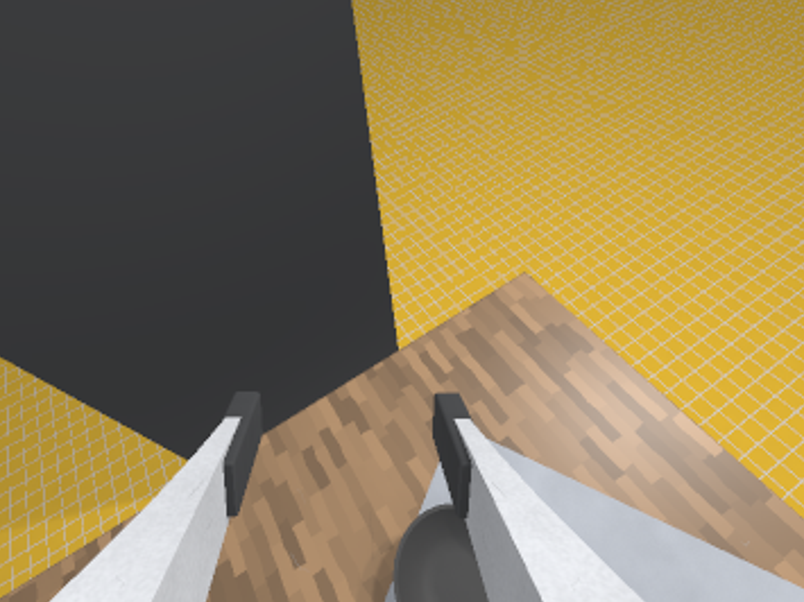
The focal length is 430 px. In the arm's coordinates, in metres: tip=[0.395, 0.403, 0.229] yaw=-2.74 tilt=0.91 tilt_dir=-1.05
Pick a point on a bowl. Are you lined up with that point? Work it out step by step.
Bowl: at (447, 596)
Spot straight below the gripper: (404, 536)
Offset right in the image ~ 0.027 m
Offset up in the image ~ -0.036 m
Image right, in the arm's axes = (cos(yaw), sin(yaw)) = (cos(-2.74), sin(-2.74)) = (-0.920, -0.391)
Image up, in the arm's axes = (-sin(yaw), cos(yaw)) = (0.391, -0.920)
Move = offset right * image right + offset up * image up = 0.027 * (-0.920, -0.391) + (-0.036) * (0.391, -0.920) = (-0.039, 0.023) m
New position = tip + move = (0.395, 0.403) + (-0.039, 0.023) = (0.356, 0.426) m
Distance to move = sqrt((-0.039)**2 + 0.023**2) = 0.045 m
Lined up (within 0.02 m)? 0.045 >= 0.02, so no
